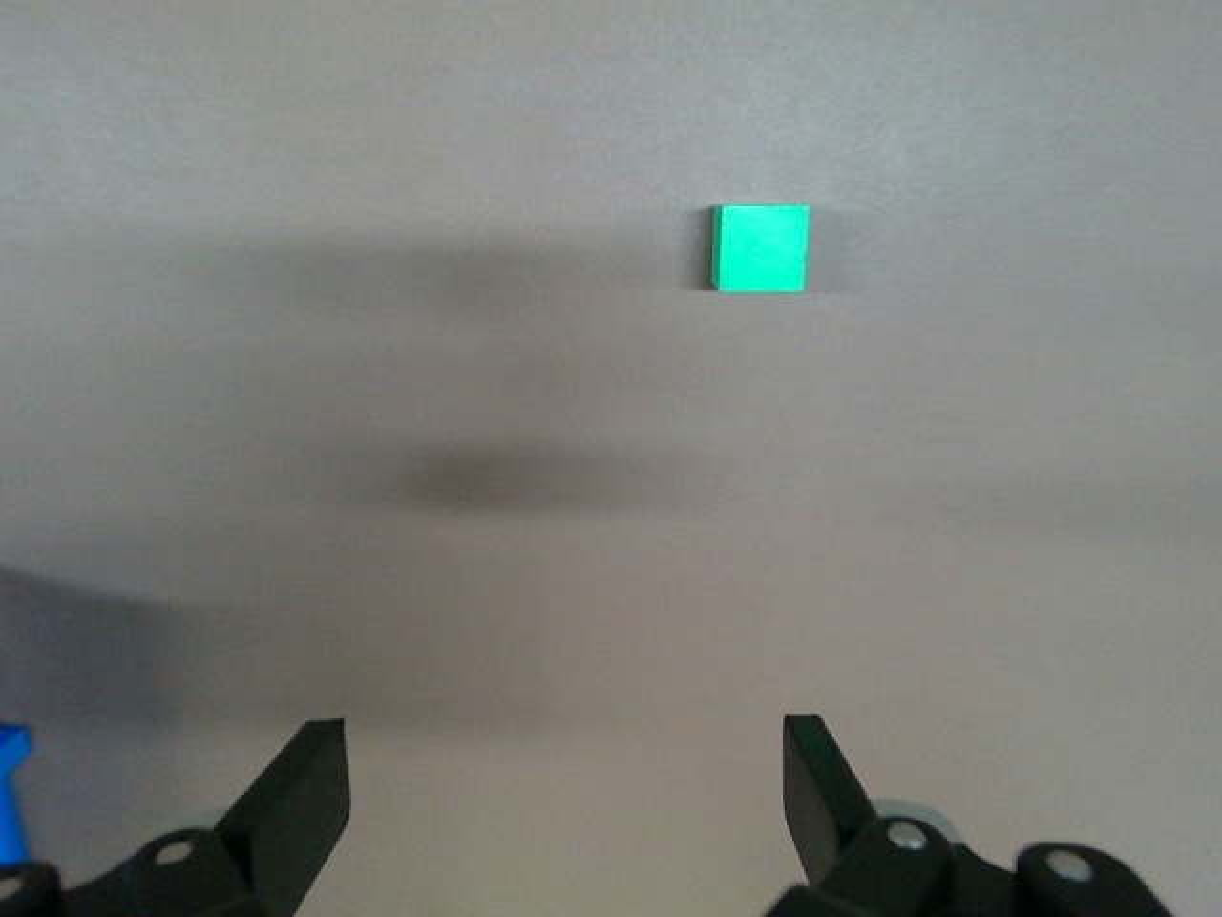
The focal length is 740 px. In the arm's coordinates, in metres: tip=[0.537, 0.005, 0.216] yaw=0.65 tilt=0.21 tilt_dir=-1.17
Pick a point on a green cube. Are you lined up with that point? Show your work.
Green cube: at (762, 251)
Spot straight below the gripper: (611, 447)
Error right in the picture ≈ 0.064 m
Error up in the picture ≈ 0.094 m
Picture right, in the arm's axes = (cos(yaw), sin(yaw)) = (cos(0.65), sin(0.65)) = (0.796, 0.605)
Picture up, in the arm's axes = (-sin(yaw), cos(yaw)) = (-0.605, 0.796)
Move = error right × picture right + error up × picture up = 0.064 × (0.796, 0.605) + 0.094 × (-0.605, 0.796) = (-0.006, 0.114) m
Target = tip + move = (0.537, 0.005) + (-0.006, 0.114) = (0.531, 0.119) m
Distance to move = √((-0.006)² + 0.114²) = 0.114 m
Lined up (within 0.02 m)? 0.114 ≥ 0.02, so no
